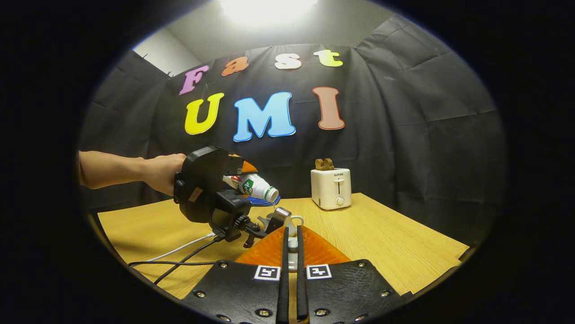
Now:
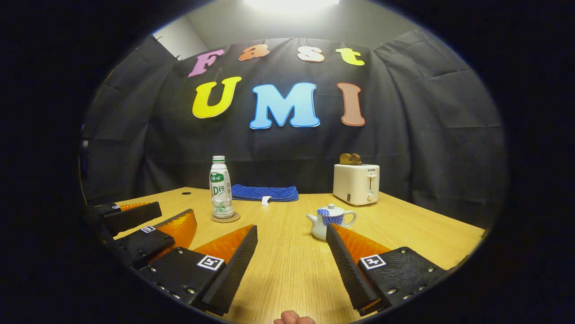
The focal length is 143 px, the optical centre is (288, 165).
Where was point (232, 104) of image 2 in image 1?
[217, 120]
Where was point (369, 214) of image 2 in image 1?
[334, 219]
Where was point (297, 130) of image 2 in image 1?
[275, 140]
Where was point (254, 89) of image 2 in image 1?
[235, 104]
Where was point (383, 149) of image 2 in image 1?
[365, 150]
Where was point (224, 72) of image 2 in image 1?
[210, 88]
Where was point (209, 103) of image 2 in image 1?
[198, 120]
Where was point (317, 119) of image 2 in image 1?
[293, 128]
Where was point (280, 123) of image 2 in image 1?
[259, 134]
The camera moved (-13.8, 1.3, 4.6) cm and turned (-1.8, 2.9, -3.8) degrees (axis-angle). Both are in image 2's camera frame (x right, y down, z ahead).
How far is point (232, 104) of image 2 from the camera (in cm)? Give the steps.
Match in image 1: (217, 120)
Lens distortion: too large to triangulate
Depth by eye ~ 67.3 cm
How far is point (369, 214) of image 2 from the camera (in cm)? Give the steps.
Match in image 1: (334, 219)
Lens distortion: too large to triangulate
Depth by eye ~ 36.2 cm
